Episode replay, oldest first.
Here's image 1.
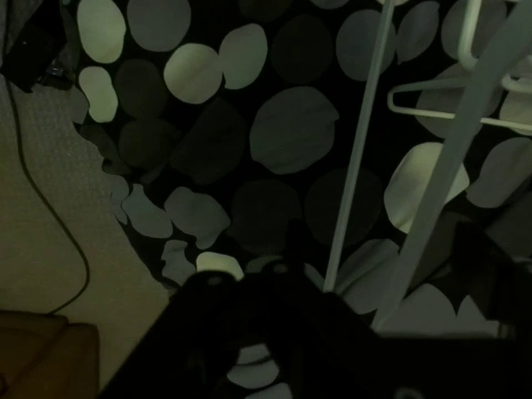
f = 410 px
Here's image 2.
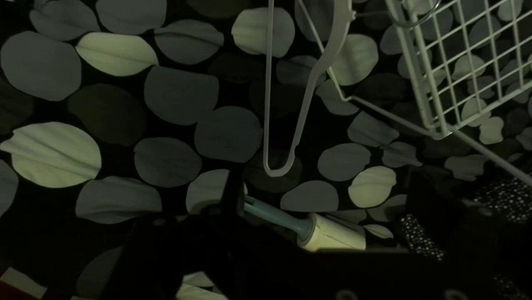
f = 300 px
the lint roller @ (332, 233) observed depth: 504 millimetres
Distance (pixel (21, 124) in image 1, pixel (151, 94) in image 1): 938 millimetres
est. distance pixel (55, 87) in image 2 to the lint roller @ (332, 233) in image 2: 451 millimetres
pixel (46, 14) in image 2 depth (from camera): 386 millimetres
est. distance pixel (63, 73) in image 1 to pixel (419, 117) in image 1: 978 millimetres
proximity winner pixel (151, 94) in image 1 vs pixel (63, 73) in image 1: Pixel (151, 94) in image 1
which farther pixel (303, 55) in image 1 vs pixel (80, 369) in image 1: Pixel (80, 369) in image 1
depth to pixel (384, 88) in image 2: 494 millimetres
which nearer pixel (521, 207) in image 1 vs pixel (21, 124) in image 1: Pixel (521, 207) in image 1
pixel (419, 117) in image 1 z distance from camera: 368 millimetres
